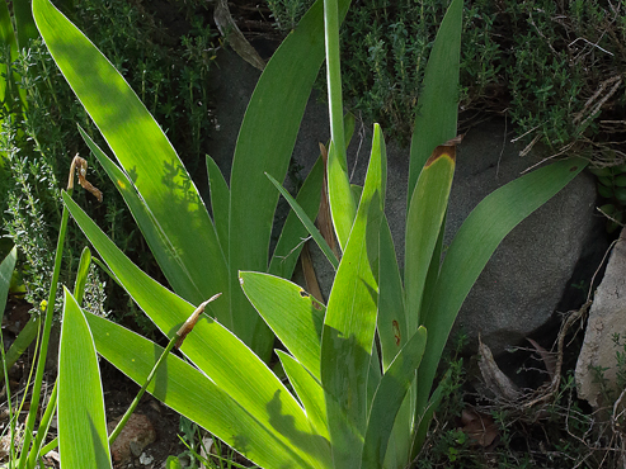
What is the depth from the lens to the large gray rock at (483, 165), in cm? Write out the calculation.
Opposite edges: (212, 66), (568, 290)
Real size across the line of sight: about 22.4 cm
Apparent size = sqrt((568 - 212)^2 + (290 - 66)^2) = 421 px
Focal length: about 3240 px
Distance = focal length * real size / apparent size = 3240 * 22.4 / 421 = 172.4 cm
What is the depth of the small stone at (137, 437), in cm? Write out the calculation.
Opposite edges: (112, 460), (152, 420)
Real size across the line of sight: about 2.9 cm
Apparent size = sqrt((152 - 112)^2 + (460 - 420)^2) = 57 px
Distance = focal length * real size / apparent size = 3240 * 2.9 / 57 = 164.8 cm
